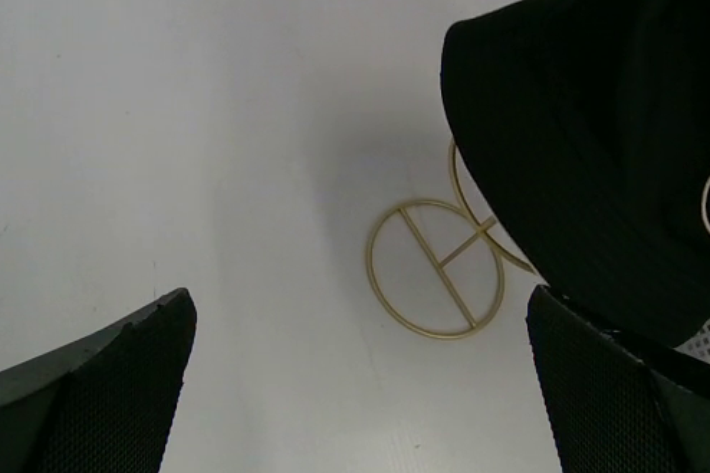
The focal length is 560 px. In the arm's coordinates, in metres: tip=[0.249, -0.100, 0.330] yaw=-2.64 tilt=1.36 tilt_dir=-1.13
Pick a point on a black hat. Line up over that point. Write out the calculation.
Black hat: pixel (630, 114)
Going straight down, the gripper lands at: (239, 439)
Offset right in the image ~ 0.152 m
Offset up in the image ~ 0.126 m
Image right, in the arm's axes = (cos(yaw), sin(yaw)) = (cos(-2.64), sin(-2.64)) = (-0.877, -0.481)
Image up, in the arm's axes = (-sin(yaw), cos(yaw)) = (0.481, -0.877)
Move = offset right * image right + offset up * image up = 0.152 * (-0.877, -0.481) + 0.126 * (0.481, -0.877) = (-0.073, -0.184) m
Target = tip + move = (0.249, -0.100) + (-0.073, -0.184) = (0.176, -0.284) m
Length of the move = sqrt((-0.073)**2 + (-0.184)**2) = 0.198 m
Lined up before the move (within 0.02 m)? 0.198 >= 0.02, so no
